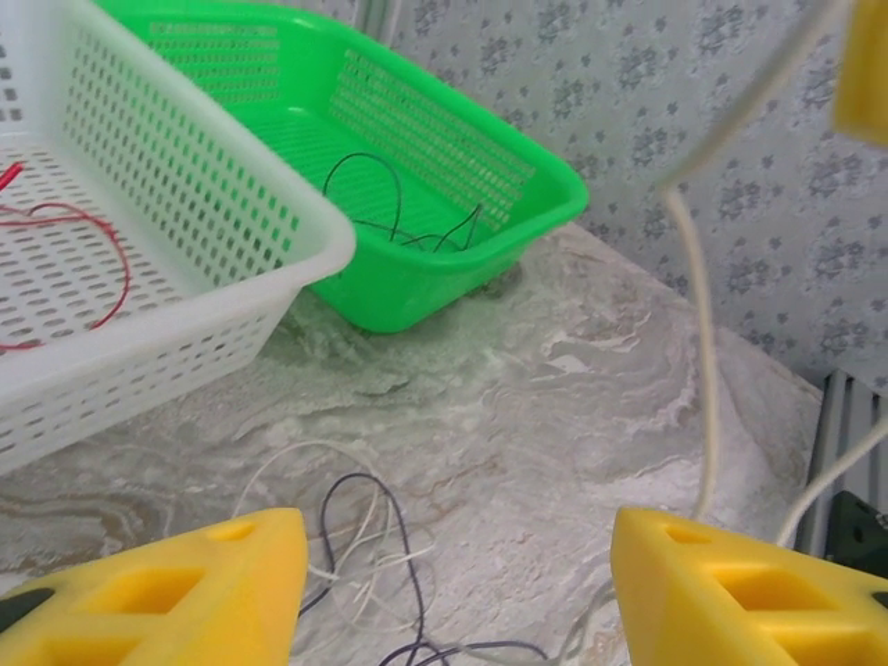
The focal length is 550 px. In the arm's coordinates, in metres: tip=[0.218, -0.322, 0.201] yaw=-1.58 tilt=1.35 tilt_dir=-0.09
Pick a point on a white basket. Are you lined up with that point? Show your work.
White basket: pixel (226, 232)
Spot straight below the gripper: below the image
Gap right in the image ≈ -0.108 m
Gap up in the image ≈ 0.245 m
Image right, in the arm's axes = (cos(yaw), sin(yaw)) = (cos(-1.58), sin(-1.58)) = (-0.009, -1.000)
Image up, in the arm's axes = (-sin(yaw), cos(yaw)) = (1.000, -0.009)
Move = gap right × image right + gap up × image up = -0.108 × (-0.009, -1.000) + 0.245 × (1.000, -0.009) = (0.246, 0.106) m
Goal = tip + move = (0.218, -0.322) + (0.246, 0.106) = (0.464, -0.216) m
Distance to move = √(0.246² + 0.106²) = 0.268 m
Lined up (within 0.02 m)? 0.268 ≥ 0.02, so no
